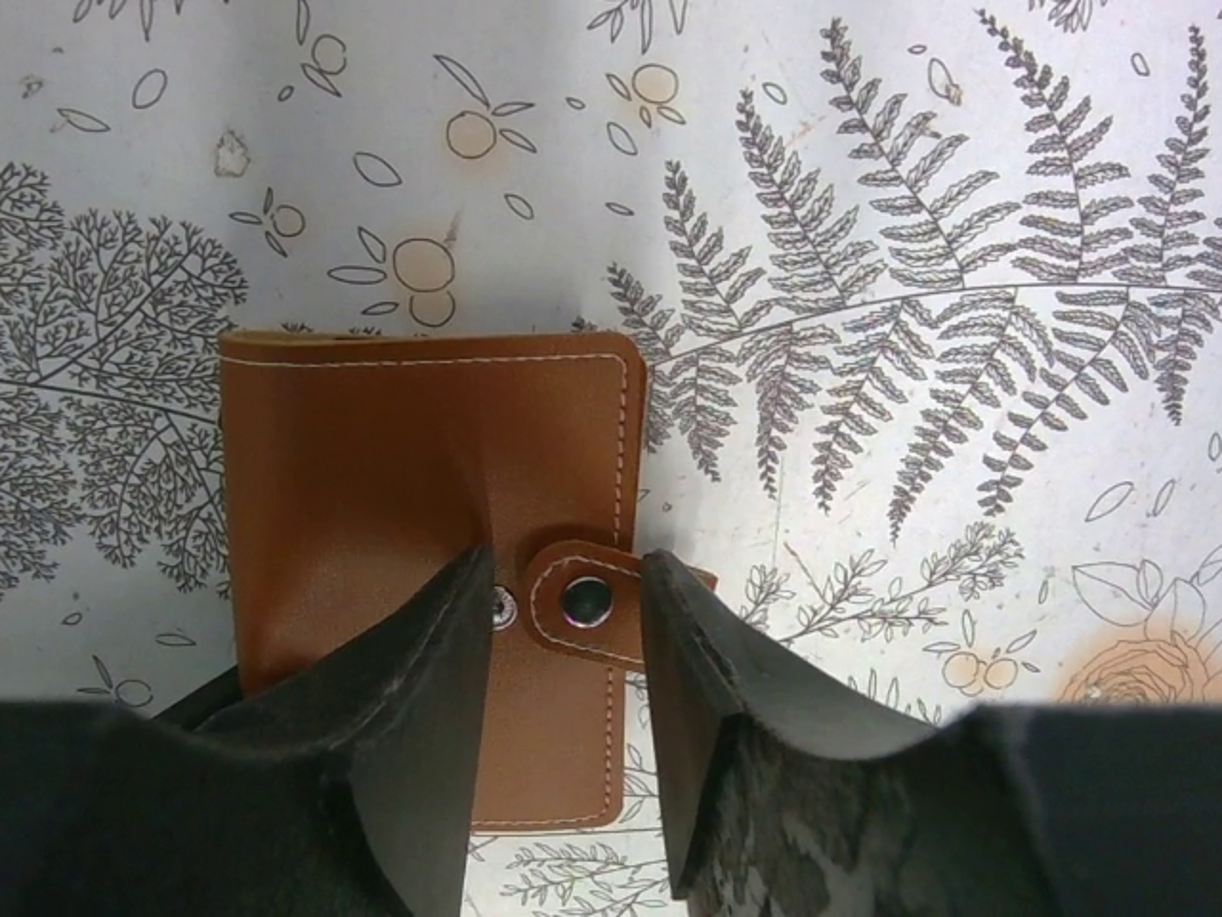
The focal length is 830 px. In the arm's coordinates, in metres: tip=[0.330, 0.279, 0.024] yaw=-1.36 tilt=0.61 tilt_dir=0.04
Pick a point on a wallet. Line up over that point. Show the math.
Wallet: at (419, 447)
Where the gripper would land: (566, 569)
Offset right in the image ≈ -0.026 m
Offset up in the image ≈ 0.024 m
Image right, in the arm's axes = (cos(yaw), sin(yaw)) = (cos(-1.36), sin(-1.36)) = (0.209, -0.978)
Image up, in the arm's axes = (-sin(yaw), cos(yaw)) = (0.978, 0.209)
Move = offset right × image right + offset up × image up = -0.026 × (0.209, -0.978) + 0.024 × (0.978, 0.209) = (0.018, 0.030) m
New position = tip + move = (0.330, 0.279) + (0.018, 0.030) = (0.348, 0.309) m
Distance to move = √(0.018² + 0.030²) = 0.035 m
Lined up before the move (within 0.02 m)? 0.035 ≥ 0.02, so no
